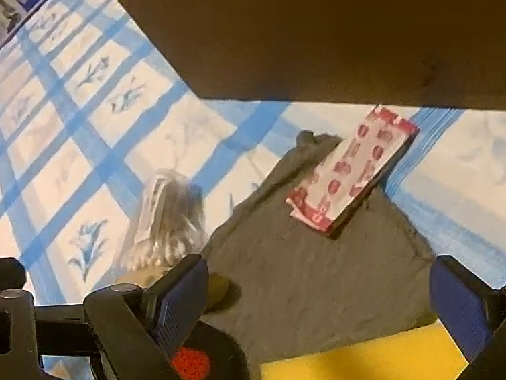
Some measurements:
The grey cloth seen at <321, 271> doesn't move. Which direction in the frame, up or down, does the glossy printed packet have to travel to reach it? Down
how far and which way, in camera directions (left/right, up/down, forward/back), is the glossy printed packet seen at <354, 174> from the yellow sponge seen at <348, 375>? 0.9 centimetres to the right, 7.9 centimetres up and 9.4 centimetres forward
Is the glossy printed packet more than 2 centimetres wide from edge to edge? Yes
